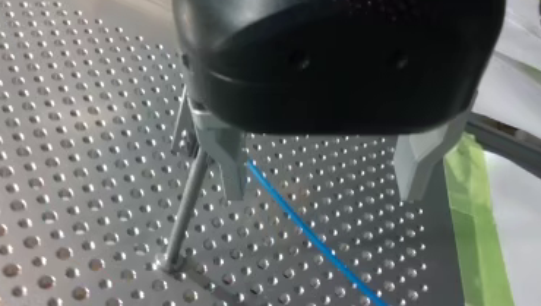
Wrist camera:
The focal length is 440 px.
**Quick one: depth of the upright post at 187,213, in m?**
0.255

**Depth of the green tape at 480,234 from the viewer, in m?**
0.406

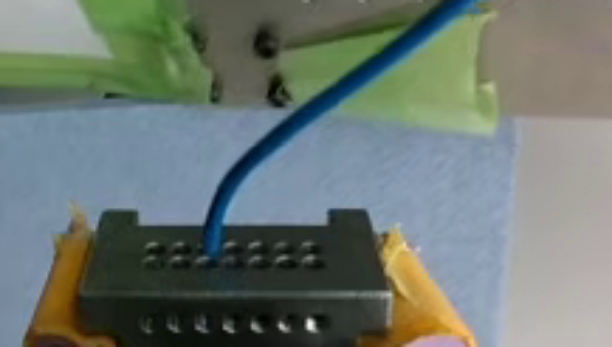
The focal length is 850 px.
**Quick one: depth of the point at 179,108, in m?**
0.385

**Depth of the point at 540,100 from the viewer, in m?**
0.346

